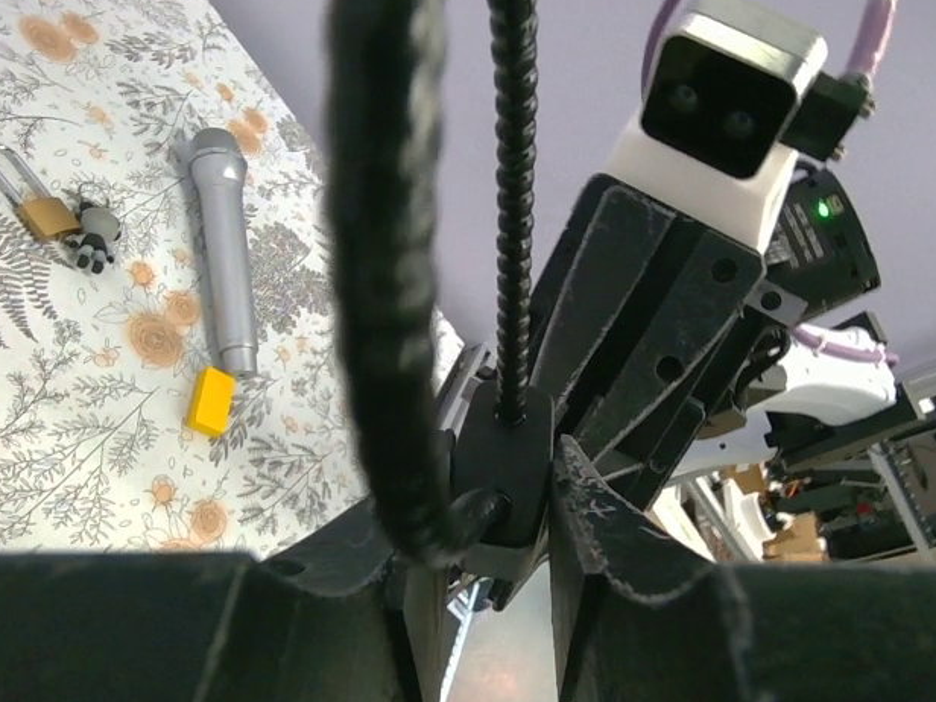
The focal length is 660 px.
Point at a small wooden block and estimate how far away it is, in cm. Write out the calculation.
Location: (216, 383)
Endpoints: (203, 433), (220, 371)
Apparent size = sqrt((220 - 203)**2 + (433 - 371)**2) = 64 px
True size ~ 5.1 cm
Distance = focal length * true size / apparent size = 660 * 5.1 / 64 = 52.6 cm
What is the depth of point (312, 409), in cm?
59.5
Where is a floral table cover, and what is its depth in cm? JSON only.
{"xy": [32, 357], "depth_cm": 41.0}
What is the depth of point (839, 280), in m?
0.26
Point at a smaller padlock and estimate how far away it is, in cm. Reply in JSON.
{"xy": [50, 221], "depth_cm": 44.5}
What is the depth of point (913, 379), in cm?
79.8
